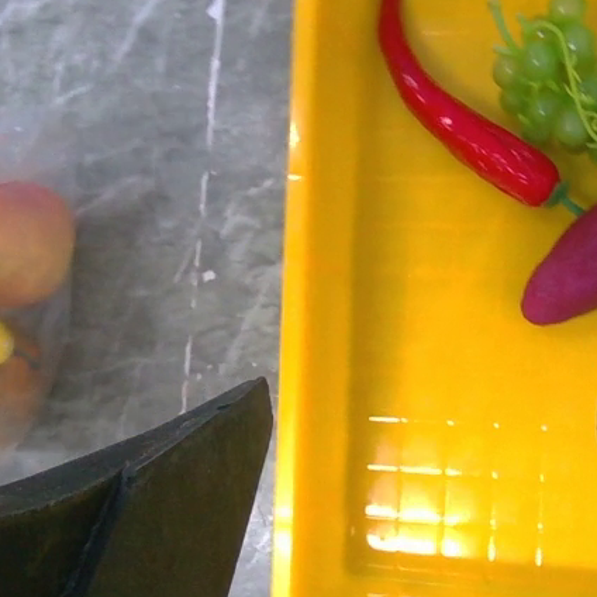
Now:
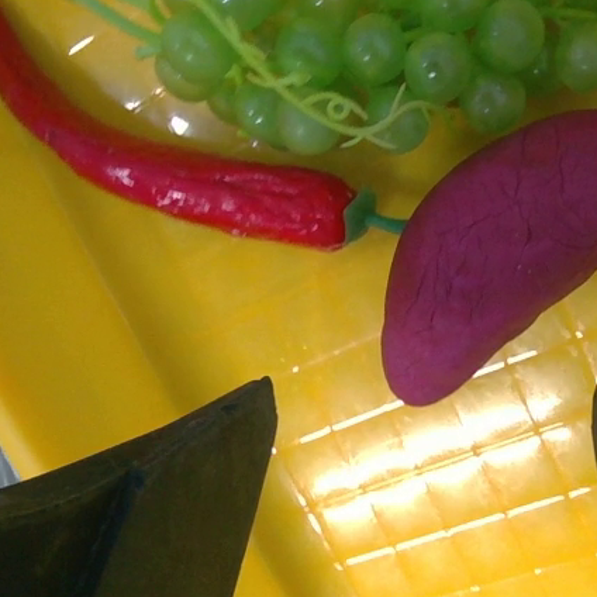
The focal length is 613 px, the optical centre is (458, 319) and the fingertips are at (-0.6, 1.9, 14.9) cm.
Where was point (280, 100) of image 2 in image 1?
[568, 106]
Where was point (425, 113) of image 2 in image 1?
out of view
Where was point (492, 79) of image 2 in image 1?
out of view
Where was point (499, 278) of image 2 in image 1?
out of view
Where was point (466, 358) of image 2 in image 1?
[594, 294]
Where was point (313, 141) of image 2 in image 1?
[573, 135]
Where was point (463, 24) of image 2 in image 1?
out of view
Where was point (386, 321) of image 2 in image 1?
[550, 254]
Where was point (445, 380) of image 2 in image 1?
[569, 306]
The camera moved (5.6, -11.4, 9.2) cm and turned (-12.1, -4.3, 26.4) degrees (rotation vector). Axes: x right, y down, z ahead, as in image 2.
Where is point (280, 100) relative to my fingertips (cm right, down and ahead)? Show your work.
Match in image 1: (568, 106)
Lens distortion: small
Corrected for the turn = (568, 106) rotated by (12.1, 4.3, -26.4) degrees = (478, -95)
Parallax in x = 478 - 280 = 198 px
Pixels from centre = 478 - 458 = 20 px
Depth = (focal length × move right - pixels from centre × move ahead) / parallax = (613 × 5.6 - 20 × 9.2) / 198 = (3432.8 - 184) / 198 = 3248.8 / 198 = 16.4 cm
Right of the camera = (x - centre x) × depth / focal length = (280 - 458) × 16.4 / 613 = -4.8 cm
Down from the camera = (y - centre y) × depth / focal length = (100 - 319) × 16.4 / 613 = -5.9 cm
Offset = (right, down, depth) - fingertips = (-4.8, -5.9, 16.4) - (-0.6, 1.9, 14.9) = (-4.2, -7.8, 1.5) cm
Between the fingers? no
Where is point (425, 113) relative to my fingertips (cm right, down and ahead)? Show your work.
Match in image 1: out of view, so can't triangulate
Estimated depth ≈ 17.0 cm
Right of the camera = (x - centre x) × depth / focal length = (425 - 458) × 17.0 / 613 = -0.9 cm
Down from the camera = (y - centre y) × depth / focal length = (113 - 319) × 17.0 / 613 = -5.7 cm
Offset = (right, down, depth) - fingertips = (-0.9, -5.7, 17.0) - (-0.6, 1.9, 14.9) = (-0.3, -7.6, 2.1) cm
Between the fingers? no
